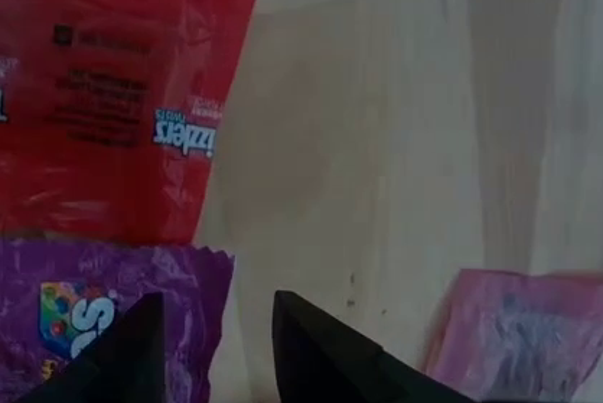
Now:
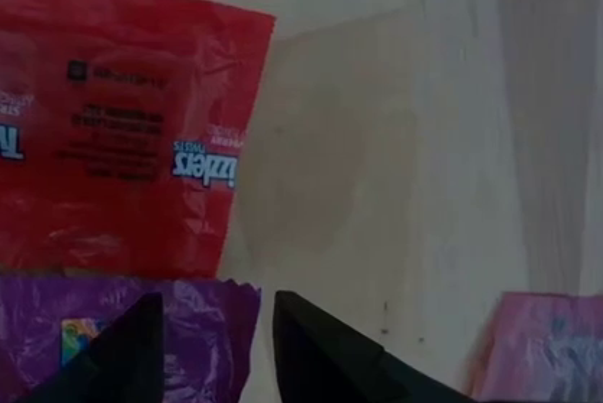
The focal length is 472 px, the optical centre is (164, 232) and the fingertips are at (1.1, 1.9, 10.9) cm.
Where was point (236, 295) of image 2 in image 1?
[210, 262]
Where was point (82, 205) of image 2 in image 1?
[64, 169]
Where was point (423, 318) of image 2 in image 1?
[387, 290]
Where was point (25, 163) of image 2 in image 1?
[8, 125]
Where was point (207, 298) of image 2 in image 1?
[182, 265]
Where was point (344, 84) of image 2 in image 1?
[318, 62]
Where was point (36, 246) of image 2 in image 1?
[18, 208]
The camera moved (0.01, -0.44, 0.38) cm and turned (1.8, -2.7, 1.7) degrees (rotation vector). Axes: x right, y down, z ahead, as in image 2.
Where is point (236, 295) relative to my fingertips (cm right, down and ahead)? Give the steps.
Match in image 1: (210, 262)
Lens distortion: small
Corrected for the turn = (210, 262) rotated by (-1.8, 2.7, -1.7) degrees = (234, 275)
Shift in y = 275 − 295 = -20 px
Pixels from centre = 275 − 232 = 43 px
Depth = (focal length × move down − pixels from centre × move ahead) / shift = (472 × (-0.44) − 43 × 0.38) / (-20) = (-207.68 − 16.34) / (-20) = -224.02 / (-20) = 11.2 cm
Right of the camera = (x − centre x) × depth / focal length = (236 − 164) × 11.2 / 472 = 1.7 cm
Down from the camera = (y − centre y) × depth / focal length = (295 − 232) × 11.2 / 472 = 1.5 cm
Offset = (right, down, depth) − fingertips = (1.7, 1.5, 11.2) − (1.1, 1.9, 10.9) = (0.6, -0.4, 0.3) cm
Between the fingers? yes
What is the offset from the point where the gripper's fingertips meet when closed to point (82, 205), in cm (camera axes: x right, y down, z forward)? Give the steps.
Match in image 1: (64, 169)
Lens distortion: small
Corrected for the turn = (64, 169) rotated by (-1.8, 2.7, -1.7) degrees = (86, 187)
Shift in y = 187 − 205 = -18 px
Pixels from centre = 187 − 232 = -45 px
Depth = (focal length × move down − pixels from centre × move ahead) / shift = (472 × (-0.44) − (-45) × 0.38) / (-18) = (-207.68 − (-17.1)) / (-18) = -190.58 / (-18) = 10.6 cm
Right of the camera = (x − centre x) × depth / focal length = (82 − 164) × 10.6 / 472 = -1.8 cm
Down from the camera = (y − centre y) × depth / focal length = (205 − 232) × 10.6 / 472 = -0.6 cm
Offset = (right, down, depth) − fingertips = (-1.8, -0.6, 10.6) − (1.1, 1.9, 10.9) = (-2.9, -2.5, -0.3) cm
Between the fingers? no
